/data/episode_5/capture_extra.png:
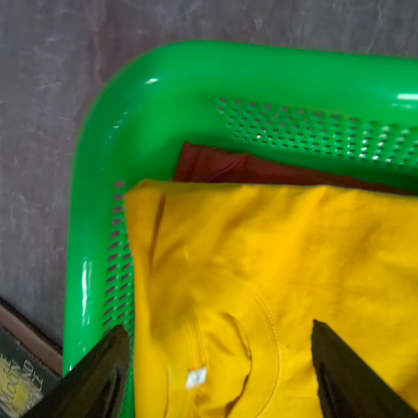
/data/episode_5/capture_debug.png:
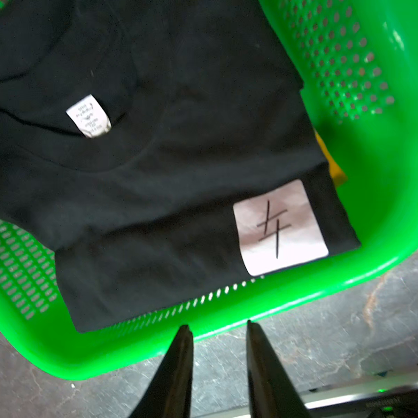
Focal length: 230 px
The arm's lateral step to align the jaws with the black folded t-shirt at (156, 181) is 50 mm left.
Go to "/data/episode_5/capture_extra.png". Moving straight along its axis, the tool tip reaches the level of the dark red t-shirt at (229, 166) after 108 mm.
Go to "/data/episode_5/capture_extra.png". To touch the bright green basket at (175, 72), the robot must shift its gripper 19 mm left, 91 mm up and 55 mm forward.
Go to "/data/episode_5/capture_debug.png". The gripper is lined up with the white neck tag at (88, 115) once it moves 108 mm left and 64 mm up.
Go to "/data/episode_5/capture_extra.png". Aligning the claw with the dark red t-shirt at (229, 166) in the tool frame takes 9 mm right and 34 mm up.
